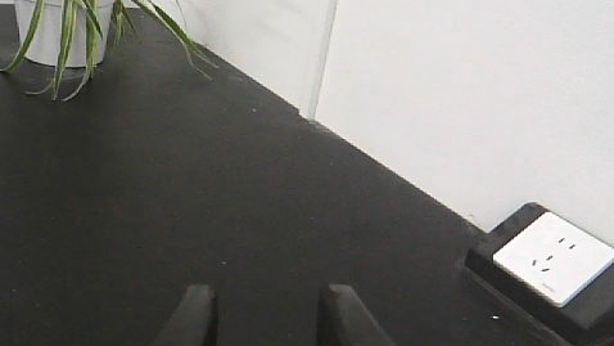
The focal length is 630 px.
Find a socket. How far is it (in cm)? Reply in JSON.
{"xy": [556, 257], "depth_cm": 65.8}
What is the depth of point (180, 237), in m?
0.68
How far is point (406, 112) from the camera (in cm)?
88.9
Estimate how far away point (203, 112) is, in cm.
101.1
